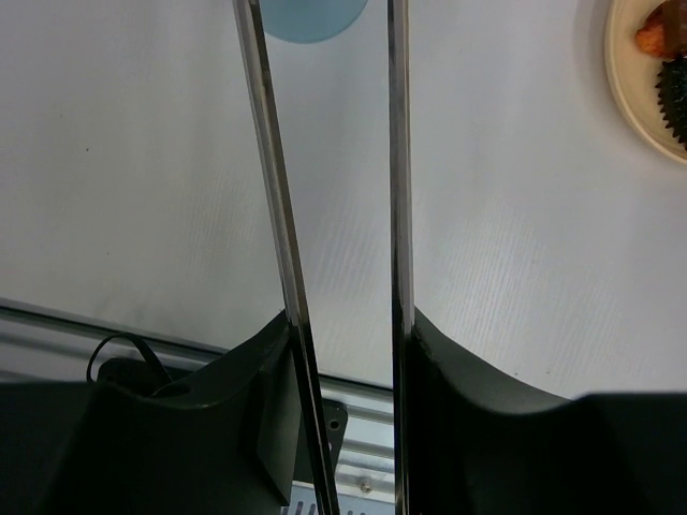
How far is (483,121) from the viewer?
0.33 metres

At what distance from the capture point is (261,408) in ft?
0.26

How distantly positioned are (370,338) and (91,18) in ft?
1.05

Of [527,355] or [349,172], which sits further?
[527,355]

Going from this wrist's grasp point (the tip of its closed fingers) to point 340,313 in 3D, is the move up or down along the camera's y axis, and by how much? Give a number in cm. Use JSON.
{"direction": "down", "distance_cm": 2.6}

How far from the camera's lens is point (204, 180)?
0.32m

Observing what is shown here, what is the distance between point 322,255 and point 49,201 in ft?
0.70

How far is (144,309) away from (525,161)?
1.066 feet

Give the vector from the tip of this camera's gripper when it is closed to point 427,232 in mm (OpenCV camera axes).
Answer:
(62, -40, 186)

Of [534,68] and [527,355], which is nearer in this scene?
[534,68]

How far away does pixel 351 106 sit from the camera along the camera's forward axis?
12.59 inches

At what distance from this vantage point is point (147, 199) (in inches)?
12.62

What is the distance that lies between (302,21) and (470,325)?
0.885 feet

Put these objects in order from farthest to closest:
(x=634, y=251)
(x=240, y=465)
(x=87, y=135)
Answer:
(x=634, y=251) → (x=87, y=135) → (x=240, y=465)

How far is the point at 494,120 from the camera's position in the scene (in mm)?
327

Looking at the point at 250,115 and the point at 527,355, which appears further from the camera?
the point at 527,355

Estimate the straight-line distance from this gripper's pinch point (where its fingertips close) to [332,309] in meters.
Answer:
0.19

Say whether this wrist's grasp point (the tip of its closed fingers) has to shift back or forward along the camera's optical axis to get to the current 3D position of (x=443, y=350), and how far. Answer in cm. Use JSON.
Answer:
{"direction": "back", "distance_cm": 5.0}

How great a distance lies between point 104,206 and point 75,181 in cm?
2.8

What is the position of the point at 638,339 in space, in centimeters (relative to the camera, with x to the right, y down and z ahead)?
(24.8, 7.0, 35.6)

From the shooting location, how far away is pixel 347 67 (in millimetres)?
316

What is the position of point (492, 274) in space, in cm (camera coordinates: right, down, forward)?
(11.7, 1.3, 34.2)

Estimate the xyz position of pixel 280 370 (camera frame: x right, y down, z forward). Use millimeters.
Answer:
(-16, 26, 98)

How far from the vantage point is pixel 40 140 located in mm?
311

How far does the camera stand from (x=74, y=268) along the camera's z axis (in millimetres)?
324

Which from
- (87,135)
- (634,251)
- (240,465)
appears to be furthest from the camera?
(634,251)

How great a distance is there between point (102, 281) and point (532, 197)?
1.142ft
